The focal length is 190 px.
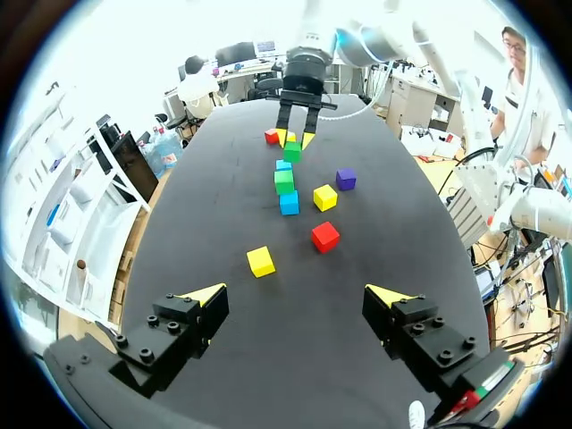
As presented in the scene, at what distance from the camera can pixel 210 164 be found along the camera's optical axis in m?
0.449

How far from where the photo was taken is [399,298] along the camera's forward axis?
0.079m

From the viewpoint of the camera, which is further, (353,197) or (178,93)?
(178,93)

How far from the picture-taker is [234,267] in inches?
10.91

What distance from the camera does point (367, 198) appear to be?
0.346 metres

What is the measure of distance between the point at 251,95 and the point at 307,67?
2.338m

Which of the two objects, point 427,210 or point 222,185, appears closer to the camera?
point 427,210

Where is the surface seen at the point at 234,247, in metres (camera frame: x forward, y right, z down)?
(0.299, -0.100, 0.047)

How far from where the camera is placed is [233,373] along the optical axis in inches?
7.05

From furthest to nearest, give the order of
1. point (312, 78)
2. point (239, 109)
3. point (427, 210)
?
1. point (239, 109)
2. point (427, 210)
3. point (312, 78)

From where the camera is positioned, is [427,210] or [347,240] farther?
[427,210]

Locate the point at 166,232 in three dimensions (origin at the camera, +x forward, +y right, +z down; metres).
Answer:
(0.323, -0.264, 0.029)

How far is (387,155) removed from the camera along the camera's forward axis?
43.1 cm

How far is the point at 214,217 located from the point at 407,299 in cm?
34.2

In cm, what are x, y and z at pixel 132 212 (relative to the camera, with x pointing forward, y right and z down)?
(123.6, -146.9, -5.9)

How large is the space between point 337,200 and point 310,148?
0.183 meters

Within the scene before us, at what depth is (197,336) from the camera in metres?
0.064

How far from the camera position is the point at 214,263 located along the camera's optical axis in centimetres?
28.2

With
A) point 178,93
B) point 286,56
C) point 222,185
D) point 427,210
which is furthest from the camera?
point 178,93

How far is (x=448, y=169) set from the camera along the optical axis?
5.080 feet

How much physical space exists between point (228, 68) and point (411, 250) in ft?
10.041

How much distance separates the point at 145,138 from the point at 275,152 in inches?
86.63

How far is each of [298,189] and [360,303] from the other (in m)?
0.237
